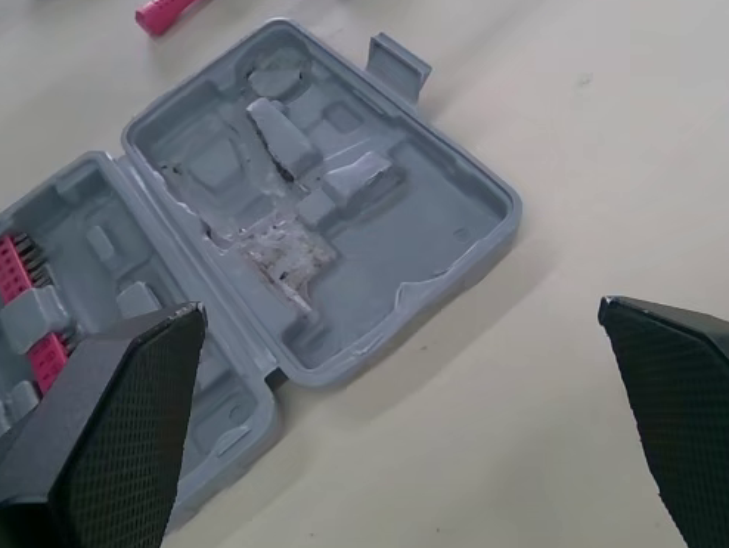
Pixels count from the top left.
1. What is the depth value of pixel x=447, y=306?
About 9.8 inches
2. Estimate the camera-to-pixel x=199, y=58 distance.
About 14.7 inches
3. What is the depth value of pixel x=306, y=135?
About 12.0 inches
